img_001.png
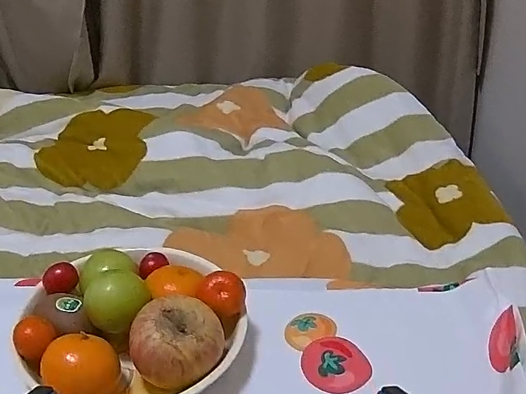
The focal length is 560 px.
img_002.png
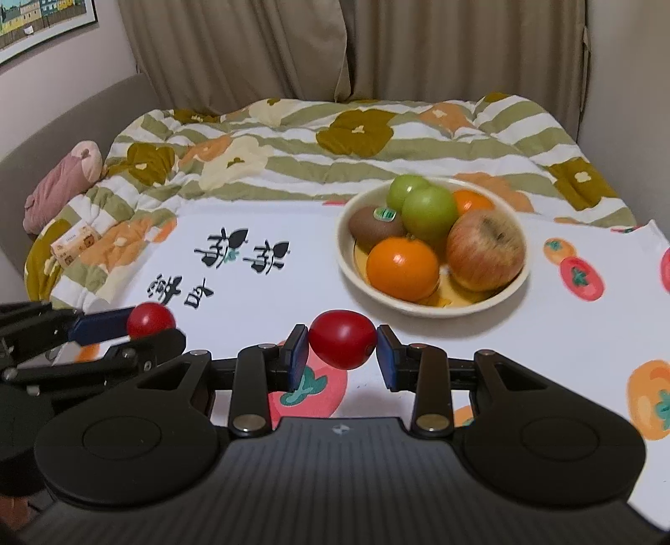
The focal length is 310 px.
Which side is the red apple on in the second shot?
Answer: right
